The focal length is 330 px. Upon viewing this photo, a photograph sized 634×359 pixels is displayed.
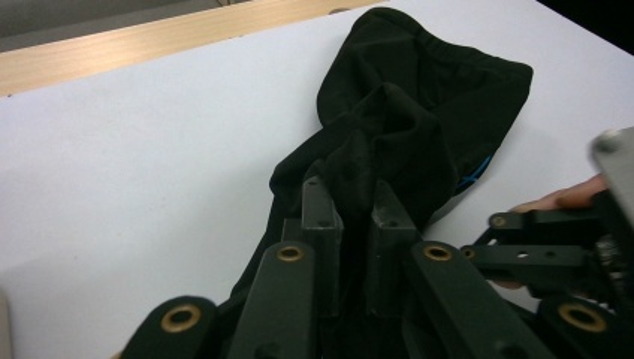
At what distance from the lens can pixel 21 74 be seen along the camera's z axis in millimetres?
303

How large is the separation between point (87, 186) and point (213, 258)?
0.105m

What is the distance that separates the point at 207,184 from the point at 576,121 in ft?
1.133

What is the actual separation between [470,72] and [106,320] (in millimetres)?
322

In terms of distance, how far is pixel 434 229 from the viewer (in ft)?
0.750

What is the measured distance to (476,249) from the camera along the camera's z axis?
6.25 inches

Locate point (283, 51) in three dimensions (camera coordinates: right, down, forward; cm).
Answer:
(-3.4, -13.1, 33.0)

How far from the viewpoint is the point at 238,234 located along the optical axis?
21.2cm

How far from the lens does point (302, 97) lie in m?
0.293

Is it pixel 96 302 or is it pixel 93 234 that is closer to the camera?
pixel 96 302

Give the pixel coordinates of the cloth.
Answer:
[417, 96]

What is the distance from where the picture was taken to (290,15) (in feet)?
1.330

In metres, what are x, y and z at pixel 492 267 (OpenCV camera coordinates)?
(0.083, 0.041, 0.151)

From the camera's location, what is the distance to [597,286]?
12.9cm

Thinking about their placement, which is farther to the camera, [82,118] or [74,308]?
[82,118]

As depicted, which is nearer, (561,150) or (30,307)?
(30,307)

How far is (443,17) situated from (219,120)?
317 millimetres

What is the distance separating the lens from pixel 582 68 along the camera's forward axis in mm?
367
